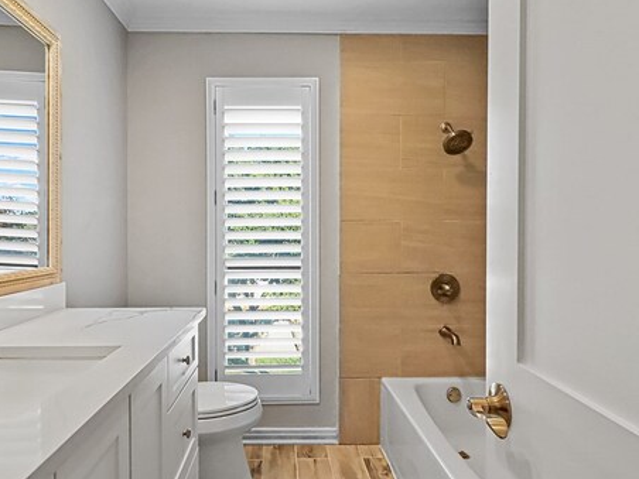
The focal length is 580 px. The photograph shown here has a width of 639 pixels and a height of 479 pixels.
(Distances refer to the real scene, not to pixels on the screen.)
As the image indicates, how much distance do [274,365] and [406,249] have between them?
101 cm

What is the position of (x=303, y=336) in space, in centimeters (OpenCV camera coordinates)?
(-9, 56, 329)

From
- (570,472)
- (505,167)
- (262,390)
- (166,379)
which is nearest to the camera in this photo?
(570,472)

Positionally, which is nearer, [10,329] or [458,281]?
[10,329]

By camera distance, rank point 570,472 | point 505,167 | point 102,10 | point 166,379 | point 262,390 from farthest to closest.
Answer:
point 262,390 > point 102,10 > point 166,379 > point 505,167 > point 570,472

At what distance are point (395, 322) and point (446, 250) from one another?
512mm

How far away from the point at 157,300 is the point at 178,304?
0.13m

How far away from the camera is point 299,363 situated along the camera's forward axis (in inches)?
129

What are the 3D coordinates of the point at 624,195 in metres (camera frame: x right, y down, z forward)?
(0.33, -0.05, 0.65)

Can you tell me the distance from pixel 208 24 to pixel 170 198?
1016 millimetres

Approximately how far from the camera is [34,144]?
198cm

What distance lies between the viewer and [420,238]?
337 centimetres

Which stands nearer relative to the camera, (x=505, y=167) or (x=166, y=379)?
(x=505, y=167)

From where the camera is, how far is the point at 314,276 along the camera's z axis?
3307 millimetres

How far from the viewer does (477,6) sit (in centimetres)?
322

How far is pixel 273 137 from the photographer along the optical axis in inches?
129

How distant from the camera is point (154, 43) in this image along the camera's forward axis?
3.27m

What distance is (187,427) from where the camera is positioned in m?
2.04

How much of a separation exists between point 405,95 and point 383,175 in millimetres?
480

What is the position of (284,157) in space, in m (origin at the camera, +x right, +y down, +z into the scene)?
(-0.20, -0.46, 3.26)

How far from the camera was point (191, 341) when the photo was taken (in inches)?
83.5

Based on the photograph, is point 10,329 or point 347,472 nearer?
point 10,329

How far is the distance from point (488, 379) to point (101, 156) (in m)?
2.33
